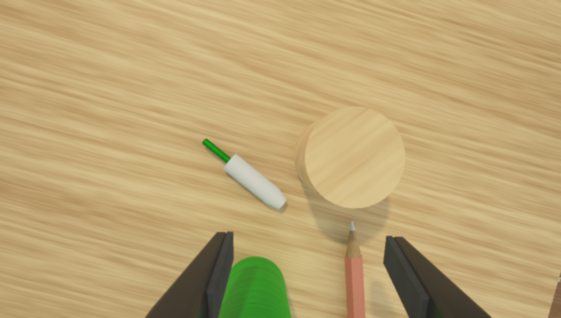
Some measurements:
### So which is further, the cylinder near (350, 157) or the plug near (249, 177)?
plug

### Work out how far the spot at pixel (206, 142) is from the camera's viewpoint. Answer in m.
0.187

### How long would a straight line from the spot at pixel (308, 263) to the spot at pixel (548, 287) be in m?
0.146

